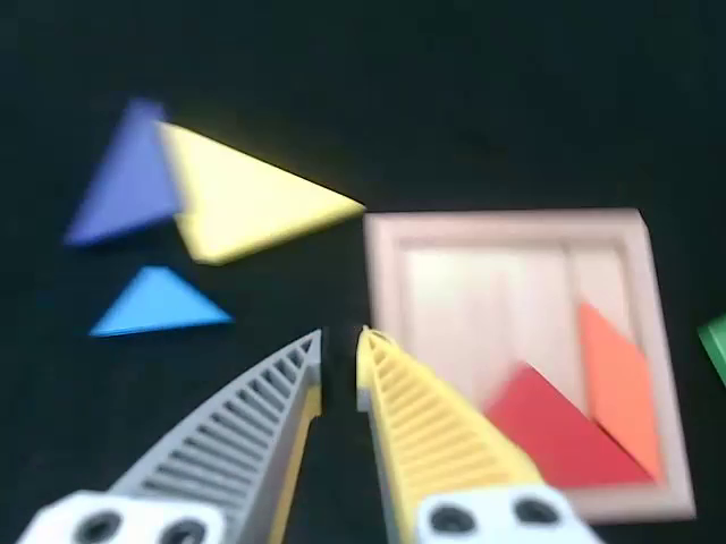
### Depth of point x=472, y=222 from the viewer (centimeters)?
About 22.7 cm

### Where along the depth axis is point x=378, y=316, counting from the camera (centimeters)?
About 21.4 cm

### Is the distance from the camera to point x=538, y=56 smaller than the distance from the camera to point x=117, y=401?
No

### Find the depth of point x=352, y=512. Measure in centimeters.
About 19.9 cm

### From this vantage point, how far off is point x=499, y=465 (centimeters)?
About 8.5 cm

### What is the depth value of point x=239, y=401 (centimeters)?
About 10.1 cm

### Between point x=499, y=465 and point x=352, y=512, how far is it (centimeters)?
About 13.3 cm

